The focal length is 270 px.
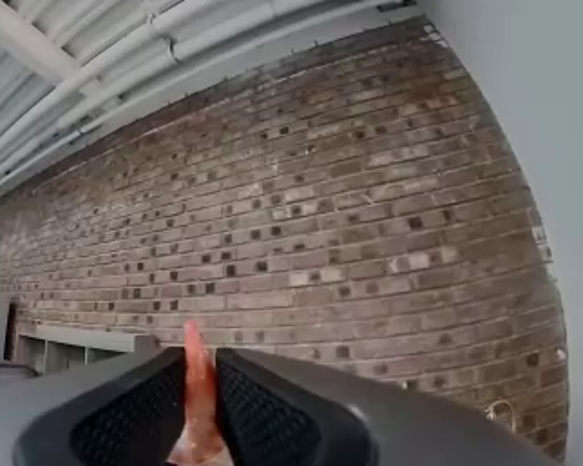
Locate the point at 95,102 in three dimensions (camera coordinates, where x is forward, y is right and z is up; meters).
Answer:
(1.086, -0.986, 0.700)

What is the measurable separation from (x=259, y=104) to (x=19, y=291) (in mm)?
1875

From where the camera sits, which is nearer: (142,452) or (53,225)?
(142,452)

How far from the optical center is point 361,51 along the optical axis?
1.14 m

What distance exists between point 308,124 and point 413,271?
2.153 feet

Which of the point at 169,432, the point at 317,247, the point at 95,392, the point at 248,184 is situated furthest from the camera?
the point at 248,184

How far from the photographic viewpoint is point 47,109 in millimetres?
1011

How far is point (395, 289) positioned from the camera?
2.811ft

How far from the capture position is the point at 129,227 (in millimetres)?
1121

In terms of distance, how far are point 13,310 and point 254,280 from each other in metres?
1.66

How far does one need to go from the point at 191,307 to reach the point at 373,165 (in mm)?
829

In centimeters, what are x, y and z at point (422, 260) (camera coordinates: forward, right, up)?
(86.4, 40.5, -8.4)

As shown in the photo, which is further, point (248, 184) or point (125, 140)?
point (125, 140)

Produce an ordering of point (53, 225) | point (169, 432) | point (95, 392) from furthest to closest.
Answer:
point (53, 225) → point (169, 432) → point (95, 392)

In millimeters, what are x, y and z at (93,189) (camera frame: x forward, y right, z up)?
(1256, -1100, 244)

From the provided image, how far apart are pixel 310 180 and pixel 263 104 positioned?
0.45 metres

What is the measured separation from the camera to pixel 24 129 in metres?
1.06

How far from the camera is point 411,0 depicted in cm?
116.4

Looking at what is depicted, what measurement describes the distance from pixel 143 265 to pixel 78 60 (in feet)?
4.30

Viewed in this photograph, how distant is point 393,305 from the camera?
844mm

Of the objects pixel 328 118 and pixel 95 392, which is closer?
pixel 95 392

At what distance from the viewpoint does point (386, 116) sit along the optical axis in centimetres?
102.2

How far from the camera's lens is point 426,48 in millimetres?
1071
